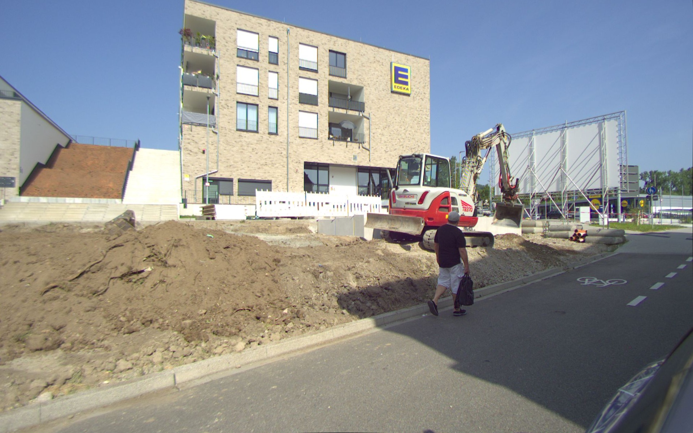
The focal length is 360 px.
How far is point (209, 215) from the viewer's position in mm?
11129

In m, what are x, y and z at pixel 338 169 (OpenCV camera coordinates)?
(-0.37, -4.28, 36.87)

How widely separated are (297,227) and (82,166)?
2859cm

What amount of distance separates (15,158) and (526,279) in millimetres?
31155

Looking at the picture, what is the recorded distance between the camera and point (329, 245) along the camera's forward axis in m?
8.19

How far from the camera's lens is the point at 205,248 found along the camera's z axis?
588cm

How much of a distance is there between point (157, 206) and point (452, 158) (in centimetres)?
2039

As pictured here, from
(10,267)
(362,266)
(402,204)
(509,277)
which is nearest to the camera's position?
(10,267)

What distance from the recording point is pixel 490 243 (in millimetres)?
10282

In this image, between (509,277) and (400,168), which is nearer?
(509,277)

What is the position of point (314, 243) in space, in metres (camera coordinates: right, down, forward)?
(-0.70, 0.77, 9.22)

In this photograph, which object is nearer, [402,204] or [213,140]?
[402,204]

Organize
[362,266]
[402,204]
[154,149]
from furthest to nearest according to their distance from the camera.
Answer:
[154,149] > [402,204] > [362,266]

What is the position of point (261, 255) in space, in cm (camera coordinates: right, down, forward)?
(-144, 75, 640)

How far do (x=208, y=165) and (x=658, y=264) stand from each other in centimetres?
2824

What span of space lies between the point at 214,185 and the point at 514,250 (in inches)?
992

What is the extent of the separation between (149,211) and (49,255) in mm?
19744

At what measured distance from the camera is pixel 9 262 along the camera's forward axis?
190 inches

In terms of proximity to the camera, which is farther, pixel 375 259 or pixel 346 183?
pixel 346 183

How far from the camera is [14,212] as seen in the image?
65.7ft

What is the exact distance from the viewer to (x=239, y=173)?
30541 mm

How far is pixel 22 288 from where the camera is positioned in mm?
4548

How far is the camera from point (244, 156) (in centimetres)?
3072
